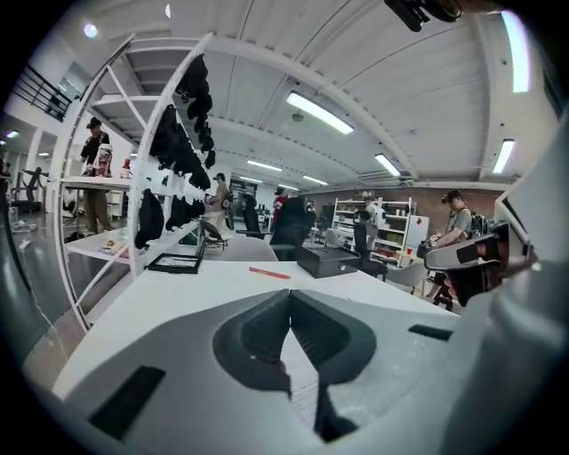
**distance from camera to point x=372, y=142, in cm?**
245.1

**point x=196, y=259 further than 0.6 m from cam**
No

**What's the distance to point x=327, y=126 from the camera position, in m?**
2.343

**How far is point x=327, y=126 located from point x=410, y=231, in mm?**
3486

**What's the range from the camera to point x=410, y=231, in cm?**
298.2

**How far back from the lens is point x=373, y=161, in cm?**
324.6

